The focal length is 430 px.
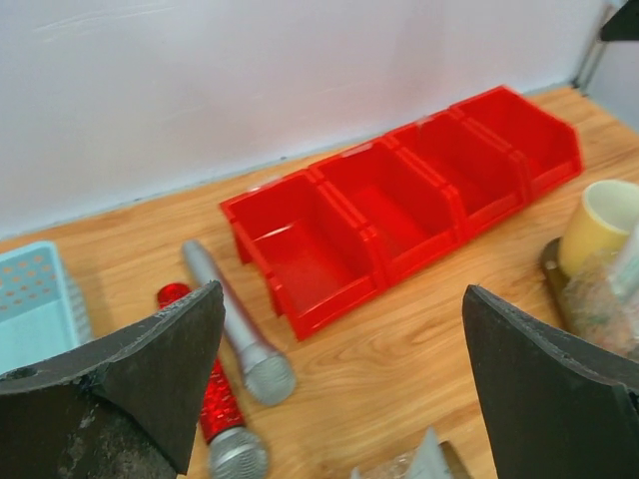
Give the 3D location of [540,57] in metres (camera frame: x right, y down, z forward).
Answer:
(0.409, -0.337, 0.770)

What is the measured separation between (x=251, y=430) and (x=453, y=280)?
0.943ft

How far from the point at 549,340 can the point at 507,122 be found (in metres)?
0.667

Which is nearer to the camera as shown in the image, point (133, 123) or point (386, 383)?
point (386, 383)

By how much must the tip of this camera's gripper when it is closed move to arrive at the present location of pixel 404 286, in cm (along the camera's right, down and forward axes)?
(9.6, 3.9, 37.2)

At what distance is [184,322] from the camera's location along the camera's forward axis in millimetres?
113

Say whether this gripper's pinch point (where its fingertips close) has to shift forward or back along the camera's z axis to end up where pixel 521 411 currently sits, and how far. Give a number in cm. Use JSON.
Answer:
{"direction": "back", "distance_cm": 5.1}

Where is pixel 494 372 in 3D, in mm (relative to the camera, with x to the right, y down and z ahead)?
(48, 36, 114)

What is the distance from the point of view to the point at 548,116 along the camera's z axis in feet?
1.996

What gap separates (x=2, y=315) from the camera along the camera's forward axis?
501 millimetres

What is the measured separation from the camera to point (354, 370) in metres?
0.455

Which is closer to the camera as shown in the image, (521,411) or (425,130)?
(521,411)

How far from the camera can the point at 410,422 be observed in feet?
1.369

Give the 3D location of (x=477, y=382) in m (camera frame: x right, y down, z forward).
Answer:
(0.049, 0.044, 0.129)

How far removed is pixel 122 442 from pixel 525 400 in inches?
3.35

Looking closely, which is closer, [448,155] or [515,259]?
[515,259]

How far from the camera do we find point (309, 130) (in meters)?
0.687

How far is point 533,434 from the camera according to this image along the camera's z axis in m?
0.091

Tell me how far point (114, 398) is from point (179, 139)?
580 mm

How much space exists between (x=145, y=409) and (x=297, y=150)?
2.089ft

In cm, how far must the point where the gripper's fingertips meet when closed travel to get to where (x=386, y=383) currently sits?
32.9

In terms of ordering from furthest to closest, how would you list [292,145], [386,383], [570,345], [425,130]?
[292,145] > [425,130] > [386,383] > [570,345]

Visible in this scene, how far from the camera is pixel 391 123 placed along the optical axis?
2.434 ft

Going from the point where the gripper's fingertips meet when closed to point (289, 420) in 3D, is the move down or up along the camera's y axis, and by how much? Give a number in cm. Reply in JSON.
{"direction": "down", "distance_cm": 16.0}

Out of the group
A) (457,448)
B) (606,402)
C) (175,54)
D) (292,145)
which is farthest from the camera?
(292,145)

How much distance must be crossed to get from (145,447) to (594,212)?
505 millimetres

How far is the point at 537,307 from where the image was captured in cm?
49.4
